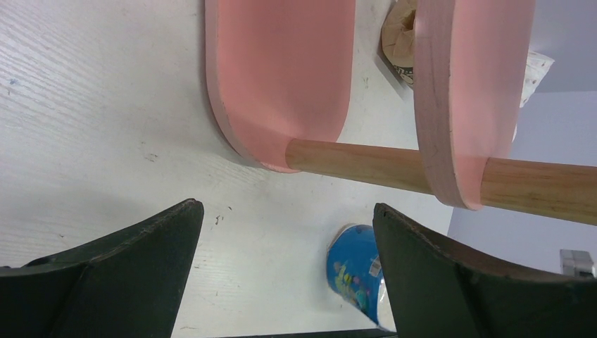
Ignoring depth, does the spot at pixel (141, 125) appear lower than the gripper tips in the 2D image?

no

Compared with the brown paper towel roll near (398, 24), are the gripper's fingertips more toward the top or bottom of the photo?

bottom

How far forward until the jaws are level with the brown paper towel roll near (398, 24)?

34.5 centimetres

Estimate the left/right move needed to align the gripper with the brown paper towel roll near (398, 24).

14.2 centimetres right

